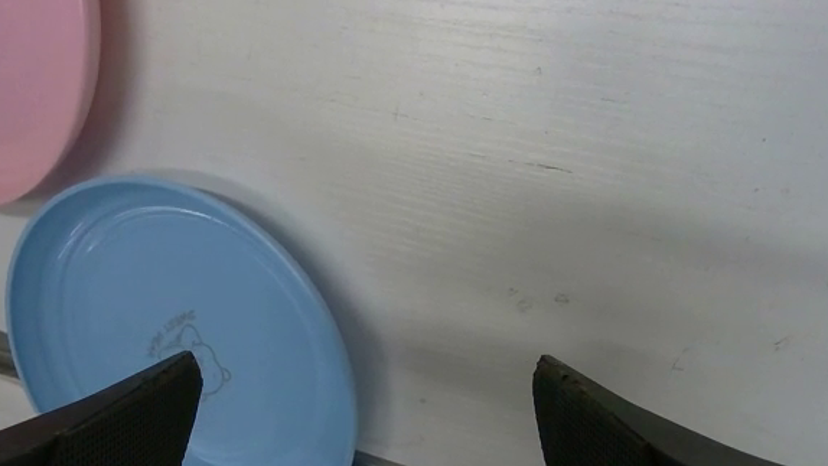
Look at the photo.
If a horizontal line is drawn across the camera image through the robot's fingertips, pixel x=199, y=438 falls below it.
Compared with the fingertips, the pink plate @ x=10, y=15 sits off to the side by 16 cm left.
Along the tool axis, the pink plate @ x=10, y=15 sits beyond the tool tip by 18 cm.
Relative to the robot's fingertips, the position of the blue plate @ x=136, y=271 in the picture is higher.
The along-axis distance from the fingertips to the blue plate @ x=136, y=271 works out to 11 cm.
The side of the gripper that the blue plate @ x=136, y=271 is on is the left.
